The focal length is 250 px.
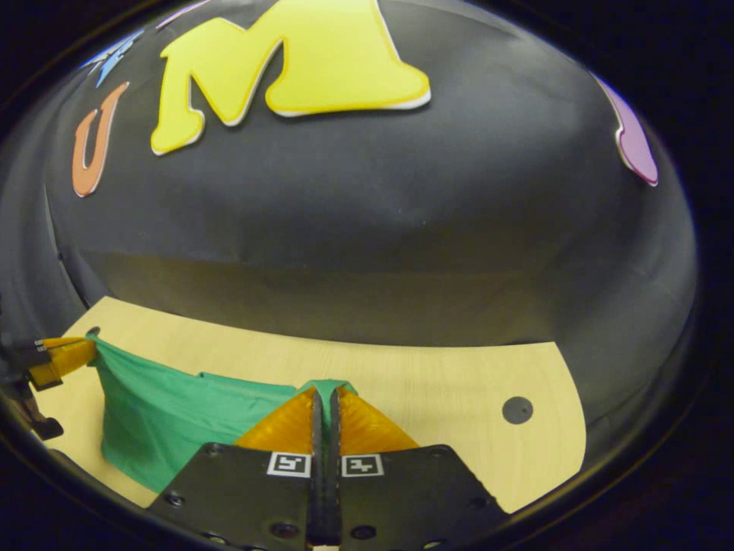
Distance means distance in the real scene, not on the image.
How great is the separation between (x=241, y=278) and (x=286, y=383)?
174mm

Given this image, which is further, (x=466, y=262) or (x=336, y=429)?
(x=466, y=262)

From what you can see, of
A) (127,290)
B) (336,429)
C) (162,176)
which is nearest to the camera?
(336,429)

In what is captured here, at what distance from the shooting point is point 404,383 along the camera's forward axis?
306 millimetres

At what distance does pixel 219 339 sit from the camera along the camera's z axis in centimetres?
35.0

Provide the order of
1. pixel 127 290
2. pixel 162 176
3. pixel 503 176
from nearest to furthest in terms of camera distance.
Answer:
pixel 503 176
pixel 162 176
pixel 127 290

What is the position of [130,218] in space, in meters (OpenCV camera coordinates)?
(-0.374, -0.113, 0.243)

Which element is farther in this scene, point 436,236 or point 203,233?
point 203,233

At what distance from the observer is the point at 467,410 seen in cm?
26.0

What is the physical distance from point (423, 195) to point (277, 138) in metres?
0.149

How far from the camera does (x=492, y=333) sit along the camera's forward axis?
1.077 ft

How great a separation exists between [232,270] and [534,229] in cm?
35.3

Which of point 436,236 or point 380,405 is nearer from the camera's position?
point 436,236

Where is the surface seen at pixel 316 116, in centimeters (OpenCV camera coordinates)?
(-3.8, -16.3, 17.3)

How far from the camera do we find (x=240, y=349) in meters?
0.339

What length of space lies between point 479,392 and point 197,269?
1.466 ft

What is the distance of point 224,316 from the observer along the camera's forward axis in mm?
356

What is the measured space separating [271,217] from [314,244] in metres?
0.055

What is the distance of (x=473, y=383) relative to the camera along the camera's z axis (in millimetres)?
301

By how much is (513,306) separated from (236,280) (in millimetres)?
369

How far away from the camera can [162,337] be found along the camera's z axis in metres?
0.328

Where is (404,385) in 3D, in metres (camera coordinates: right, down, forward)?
(0.056, 0.169, 0.304)

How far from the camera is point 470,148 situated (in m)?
0.169
